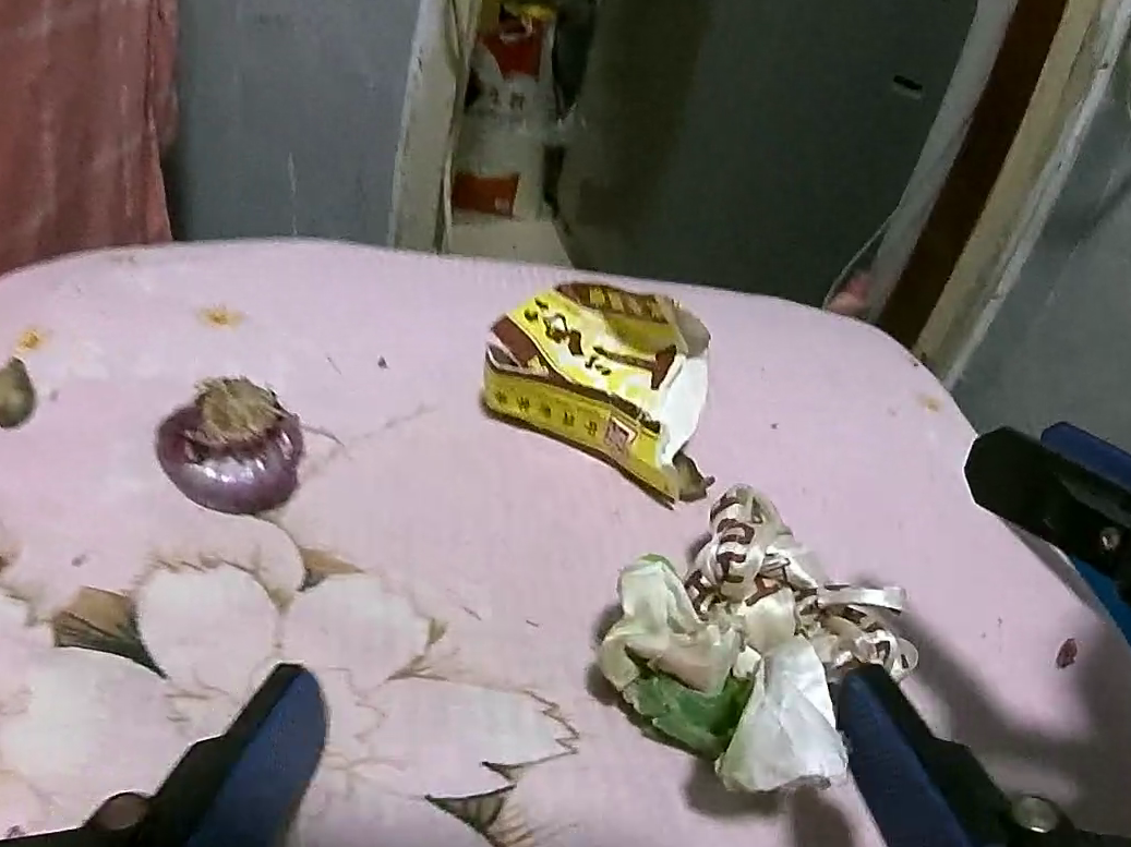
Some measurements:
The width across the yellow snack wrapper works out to 64 mm.
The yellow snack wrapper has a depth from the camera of 197 mm.
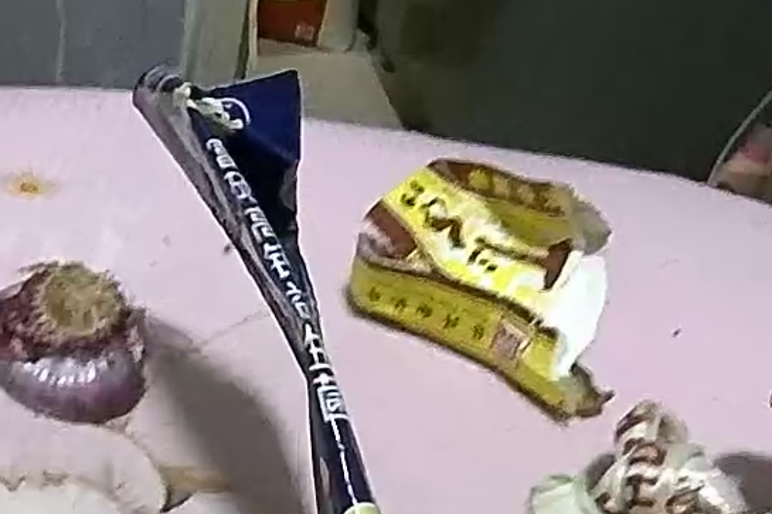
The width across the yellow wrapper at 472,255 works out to 65 mm.
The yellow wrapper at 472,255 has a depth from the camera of 225 mm.
